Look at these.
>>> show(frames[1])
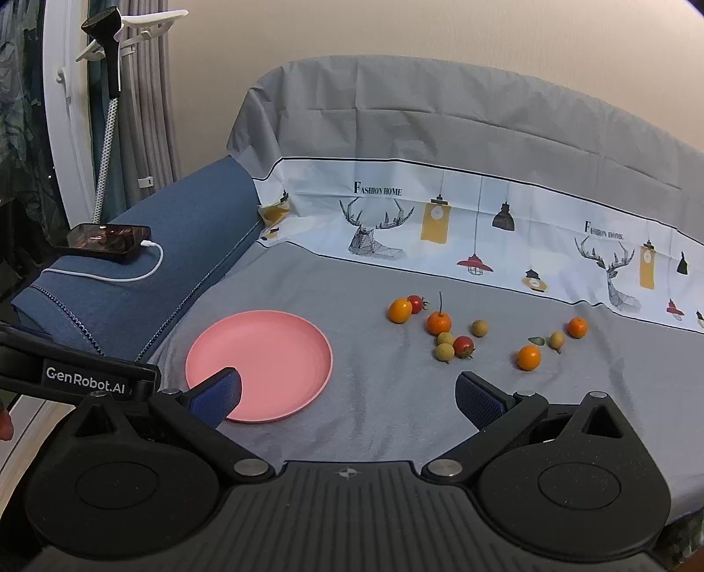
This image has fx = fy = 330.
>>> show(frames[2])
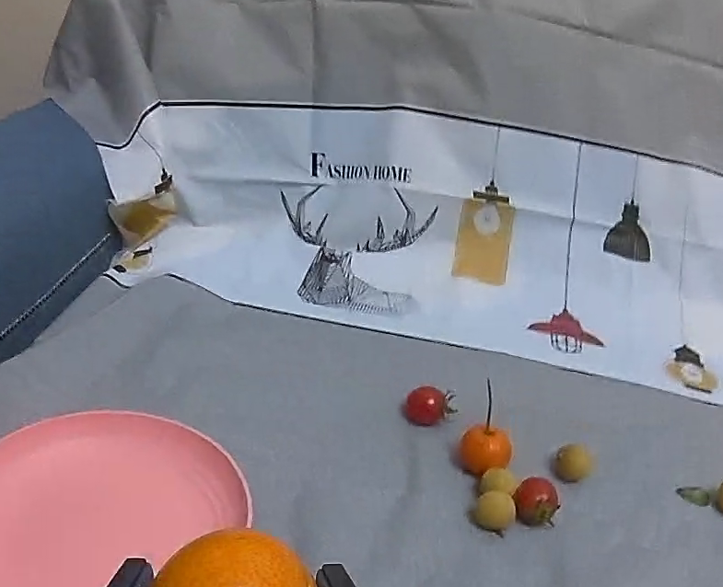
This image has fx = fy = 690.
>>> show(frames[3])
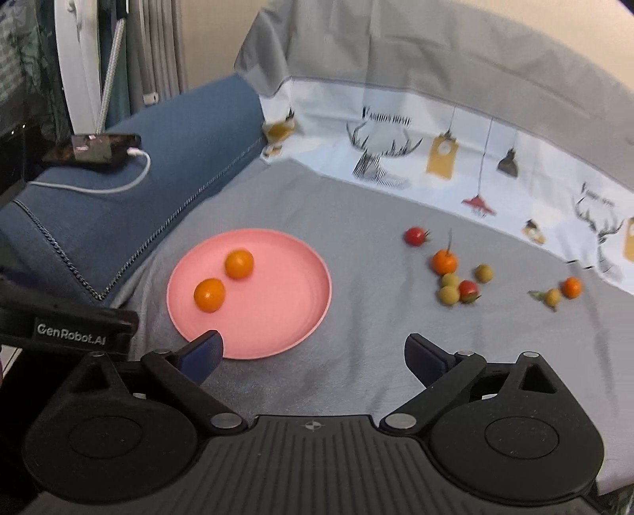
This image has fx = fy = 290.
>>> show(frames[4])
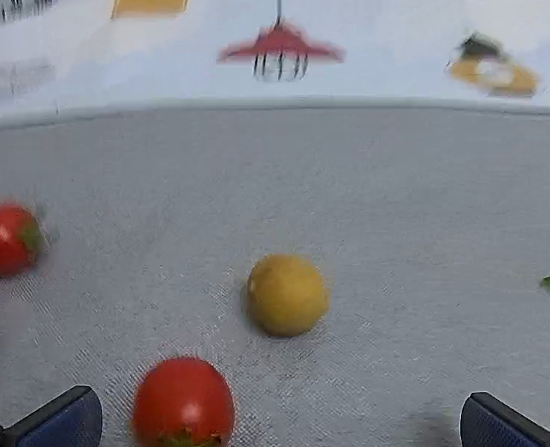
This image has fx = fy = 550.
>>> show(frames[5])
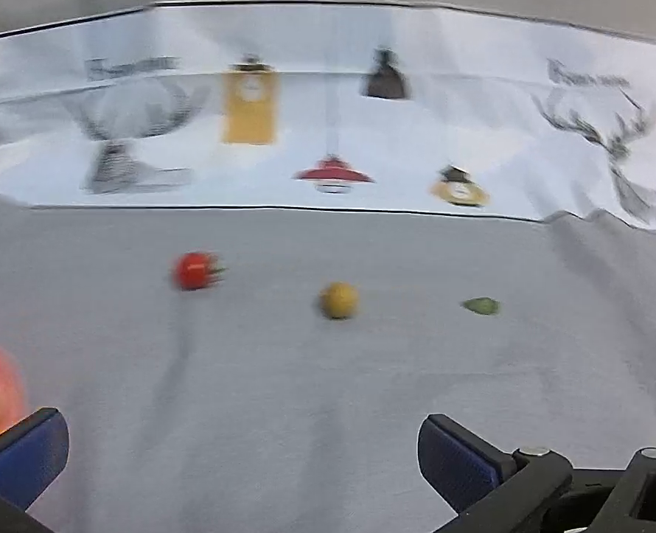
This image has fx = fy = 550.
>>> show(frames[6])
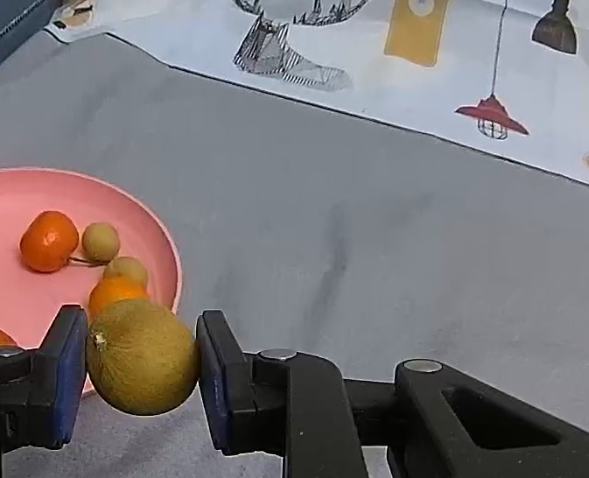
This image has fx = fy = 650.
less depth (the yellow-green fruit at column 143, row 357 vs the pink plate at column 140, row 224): yellow-green fruit
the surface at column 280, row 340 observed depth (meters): 0.41
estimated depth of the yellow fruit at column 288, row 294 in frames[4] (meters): 0.18
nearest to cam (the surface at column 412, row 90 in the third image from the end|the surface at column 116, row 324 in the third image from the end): surface at column 116, row 324 in the third image from the end
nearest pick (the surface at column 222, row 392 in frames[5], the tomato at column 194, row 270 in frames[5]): surface at column 222, row 392 in frames[5]
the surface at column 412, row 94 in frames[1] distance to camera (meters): 0.65
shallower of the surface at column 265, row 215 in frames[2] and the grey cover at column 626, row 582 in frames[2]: grey cover at column 626, row 582 in frames[2]
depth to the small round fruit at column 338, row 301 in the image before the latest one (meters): 0.42
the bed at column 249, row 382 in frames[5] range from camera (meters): 0.37
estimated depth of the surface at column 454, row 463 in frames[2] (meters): 0.50
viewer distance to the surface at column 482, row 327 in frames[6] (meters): 0.45
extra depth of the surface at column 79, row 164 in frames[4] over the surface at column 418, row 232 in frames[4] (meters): 0.05
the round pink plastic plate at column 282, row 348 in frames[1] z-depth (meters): 0.46
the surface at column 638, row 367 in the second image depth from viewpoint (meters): 0.64
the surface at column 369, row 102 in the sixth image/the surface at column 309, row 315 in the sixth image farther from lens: surface at column 369, row 102 in the sixth image
